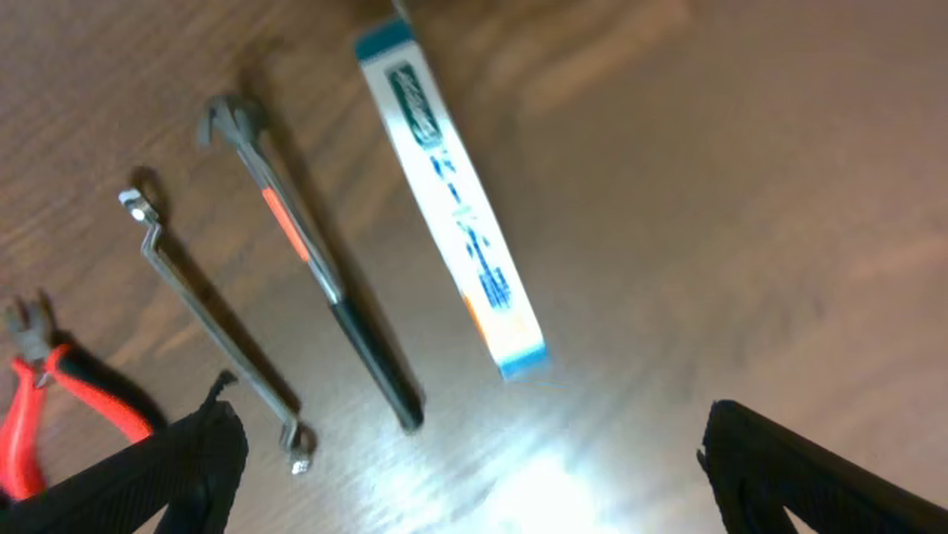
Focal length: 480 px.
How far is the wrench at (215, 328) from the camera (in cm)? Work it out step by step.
Physical size ~ 16.6 cm
Endpoints: (122, 192), (309, 464)
Size in pixels = sqrt((309 - 122)**2 + (464 - 192)**2) = 330 px
Distance from the camera = focal length * physical size / size in pixels = 480 * 16.6 / 330 = 24.1 cm
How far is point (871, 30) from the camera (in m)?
0.238
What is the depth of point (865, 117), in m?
0.244
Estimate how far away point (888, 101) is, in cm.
24.3
